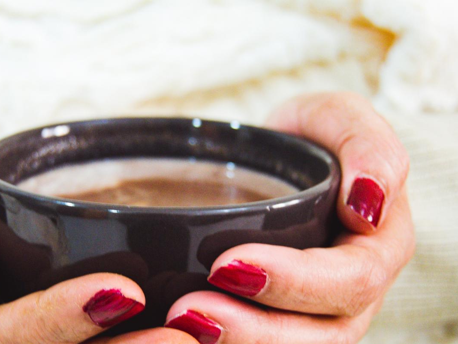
| length estimate for the hot chocolate near (157, 183) (cm) | 10.5 |
| the mug rim near (162, 211) camera distance (cm) | 21.3 |
| the hot chocolate near (157, 183) depth from viewpoint (cm) | 31.2 |
